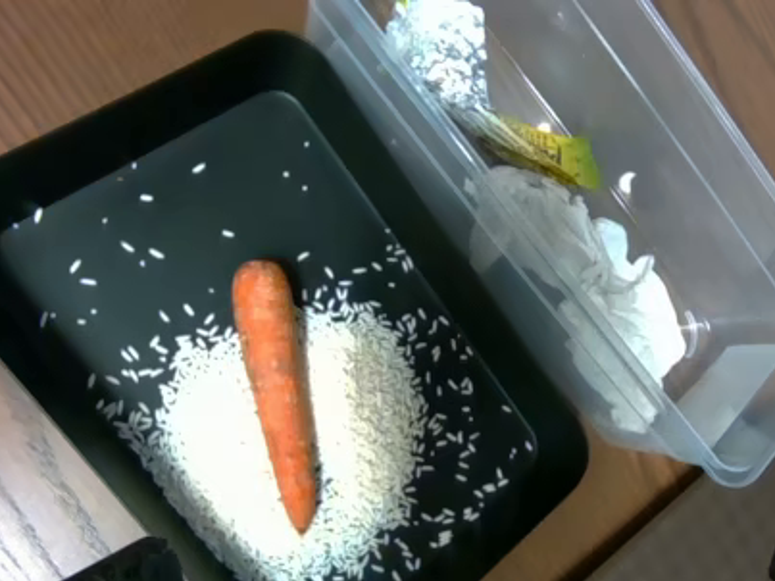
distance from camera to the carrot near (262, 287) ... 28.8 cm.
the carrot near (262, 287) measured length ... 13.2 cm.
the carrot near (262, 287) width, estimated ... 2.3 cm.
